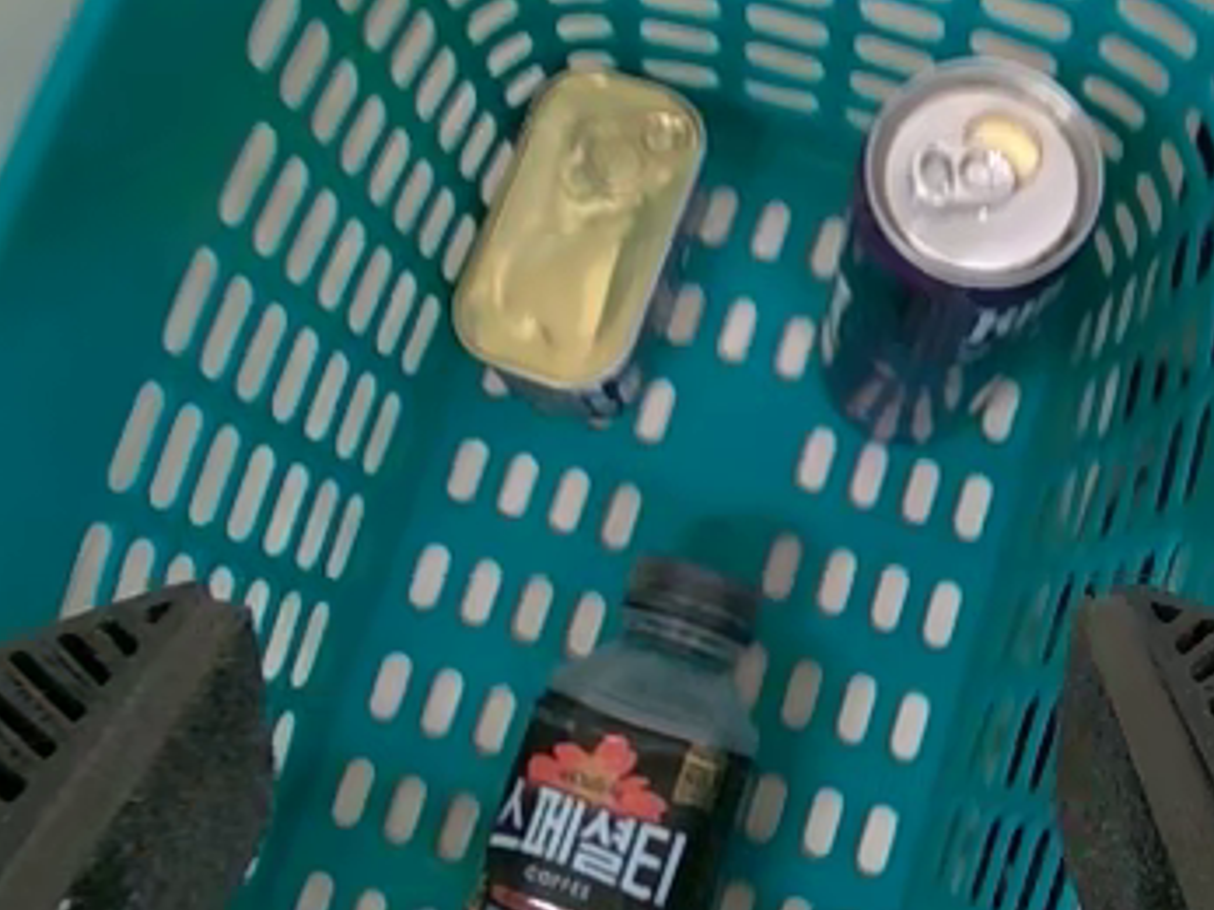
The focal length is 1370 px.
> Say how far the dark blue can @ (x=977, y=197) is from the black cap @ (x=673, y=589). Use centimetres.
Approximately 14.6 cm
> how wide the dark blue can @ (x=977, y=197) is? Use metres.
Approximately 0.050 m
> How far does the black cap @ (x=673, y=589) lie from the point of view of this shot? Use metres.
Approximately 0.393 m
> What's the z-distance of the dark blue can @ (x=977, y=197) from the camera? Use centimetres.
Approximately 31.1 cm
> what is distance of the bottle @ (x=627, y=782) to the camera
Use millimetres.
Approximately 369 mm
